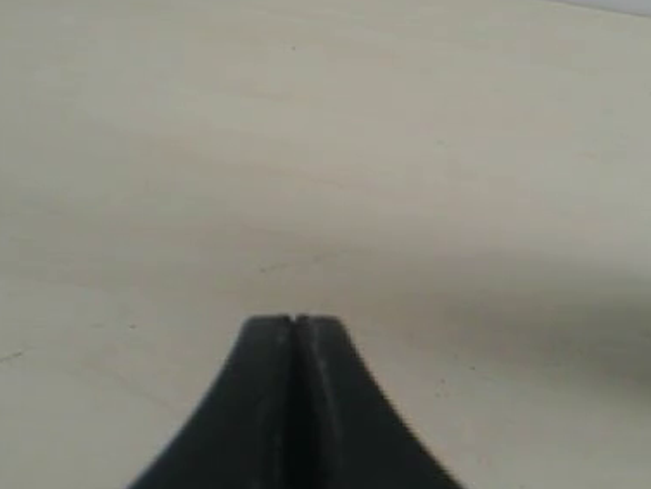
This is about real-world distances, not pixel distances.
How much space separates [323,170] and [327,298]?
0.093 meters

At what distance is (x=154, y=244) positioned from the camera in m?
0.383

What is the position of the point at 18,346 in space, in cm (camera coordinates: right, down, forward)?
(-11.8, 3.9, 33.0)

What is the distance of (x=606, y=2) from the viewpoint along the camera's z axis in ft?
2.179

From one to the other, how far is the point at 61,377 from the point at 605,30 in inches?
19.16

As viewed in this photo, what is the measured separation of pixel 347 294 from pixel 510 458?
9.5 cm

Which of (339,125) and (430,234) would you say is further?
(339,125)

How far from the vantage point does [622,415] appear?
1.172ft

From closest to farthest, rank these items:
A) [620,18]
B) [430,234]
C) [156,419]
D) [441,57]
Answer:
1. [156,419]
2. [430,234]
3. [441,57]
4. [620,18]

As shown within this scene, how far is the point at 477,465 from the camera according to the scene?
32.6 cm

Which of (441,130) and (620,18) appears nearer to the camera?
(441,130)

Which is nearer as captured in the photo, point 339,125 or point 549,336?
point 549,336

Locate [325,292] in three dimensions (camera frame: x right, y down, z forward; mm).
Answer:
(0, 21, 378)

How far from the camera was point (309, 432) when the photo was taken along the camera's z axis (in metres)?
0.094

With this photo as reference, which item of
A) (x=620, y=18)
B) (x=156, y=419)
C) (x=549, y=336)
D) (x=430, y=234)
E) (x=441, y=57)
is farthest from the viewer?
(x=620, y=18)

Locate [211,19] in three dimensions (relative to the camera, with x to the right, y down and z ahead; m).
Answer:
(-0.075, -0.149, 0.549)

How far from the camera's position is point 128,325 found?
0.346 metres

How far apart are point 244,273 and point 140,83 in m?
0.160

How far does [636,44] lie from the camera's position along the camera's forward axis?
2.051ft

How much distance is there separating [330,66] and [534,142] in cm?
13.3

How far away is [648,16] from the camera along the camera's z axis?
2.194 feet

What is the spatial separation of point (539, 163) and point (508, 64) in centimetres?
11.2

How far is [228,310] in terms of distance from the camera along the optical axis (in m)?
0.362
